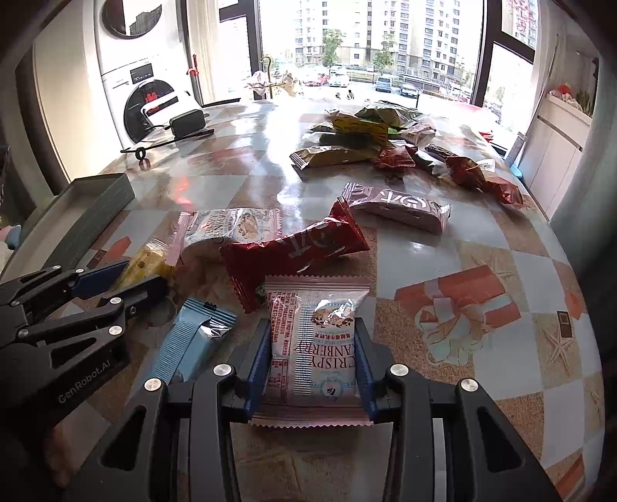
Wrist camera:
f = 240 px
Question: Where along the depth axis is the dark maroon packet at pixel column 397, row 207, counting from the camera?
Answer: 6.7 inches

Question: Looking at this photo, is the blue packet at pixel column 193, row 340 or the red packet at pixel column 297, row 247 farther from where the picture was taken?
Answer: the red packet

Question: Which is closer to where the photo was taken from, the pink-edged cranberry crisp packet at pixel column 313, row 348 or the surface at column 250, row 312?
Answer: the pink-edged cranberry crisp packet at pixel column 313, row 348

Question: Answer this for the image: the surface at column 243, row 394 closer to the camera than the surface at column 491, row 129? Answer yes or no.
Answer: yes

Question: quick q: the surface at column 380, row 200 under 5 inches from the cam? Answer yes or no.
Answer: no

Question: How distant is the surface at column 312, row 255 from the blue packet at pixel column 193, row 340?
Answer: 3.2 inches

